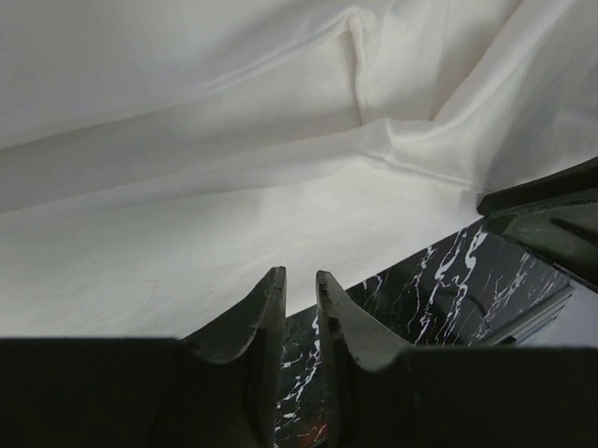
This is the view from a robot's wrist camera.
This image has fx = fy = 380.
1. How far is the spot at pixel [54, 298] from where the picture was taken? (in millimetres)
Roughly 142 millimetres from the viewpoint.
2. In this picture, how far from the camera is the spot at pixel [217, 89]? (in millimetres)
Roughly 138 millimetres.
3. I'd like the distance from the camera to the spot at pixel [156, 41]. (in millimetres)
Close to 119 millimetres.
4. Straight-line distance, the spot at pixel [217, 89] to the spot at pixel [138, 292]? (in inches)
I'd say 3.5 inches.
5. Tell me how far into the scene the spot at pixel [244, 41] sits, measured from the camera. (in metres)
About 0.134 metres.
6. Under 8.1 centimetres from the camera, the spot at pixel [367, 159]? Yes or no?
No
